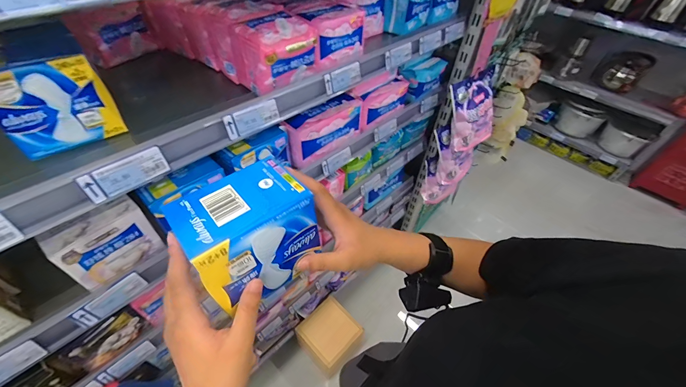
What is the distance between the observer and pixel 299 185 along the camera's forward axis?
0.26 metres

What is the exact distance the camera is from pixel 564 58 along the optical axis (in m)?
2.01

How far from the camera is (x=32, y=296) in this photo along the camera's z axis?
54.1 centimetres

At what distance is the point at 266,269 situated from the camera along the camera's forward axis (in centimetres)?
26.5

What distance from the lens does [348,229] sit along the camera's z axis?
0.31 metres

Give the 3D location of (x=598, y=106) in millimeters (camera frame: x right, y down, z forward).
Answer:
(1743, -592, 2008)

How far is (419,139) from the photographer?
111.3cm

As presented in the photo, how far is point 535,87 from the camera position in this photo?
2191 millimetres

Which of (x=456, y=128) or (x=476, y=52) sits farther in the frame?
(x=456, y=128)

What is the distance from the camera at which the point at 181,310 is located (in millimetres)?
238

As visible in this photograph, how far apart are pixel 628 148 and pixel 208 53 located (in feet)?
9.04

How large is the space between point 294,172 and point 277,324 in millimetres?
1036

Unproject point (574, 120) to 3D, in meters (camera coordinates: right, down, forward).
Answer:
(1.732, -0.547, 2.198)

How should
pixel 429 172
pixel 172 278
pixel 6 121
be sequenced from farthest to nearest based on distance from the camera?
pixel 429 172, pixel 6 121, pixel 172 278

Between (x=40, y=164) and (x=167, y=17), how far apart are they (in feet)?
1.12

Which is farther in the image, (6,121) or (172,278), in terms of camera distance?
(6,121)

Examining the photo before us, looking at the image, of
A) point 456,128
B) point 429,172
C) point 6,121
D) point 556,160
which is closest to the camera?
point 6,121

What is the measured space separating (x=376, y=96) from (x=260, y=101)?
13.87 inches

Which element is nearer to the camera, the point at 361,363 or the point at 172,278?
the point at 172,278

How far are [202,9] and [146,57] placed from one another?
8.24 inches

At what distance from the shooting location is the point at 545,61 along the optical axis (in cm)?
210.8

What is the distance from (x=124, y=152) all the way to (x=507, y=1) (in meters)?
0.96

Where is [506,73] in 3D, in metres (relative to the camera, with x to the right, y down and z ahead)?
(0.700, -0.511, 1.259)
